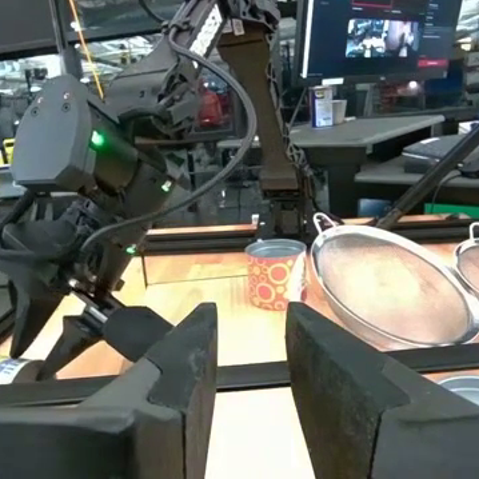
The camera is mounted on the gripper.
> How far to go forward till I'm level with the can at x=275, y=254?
roughly 330 millimetres
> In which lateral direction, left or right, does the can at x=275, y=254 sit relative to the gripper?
right
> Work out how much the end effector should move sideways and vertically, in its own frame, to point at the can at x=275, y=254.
58 millimetres right, then 111 millimetres down
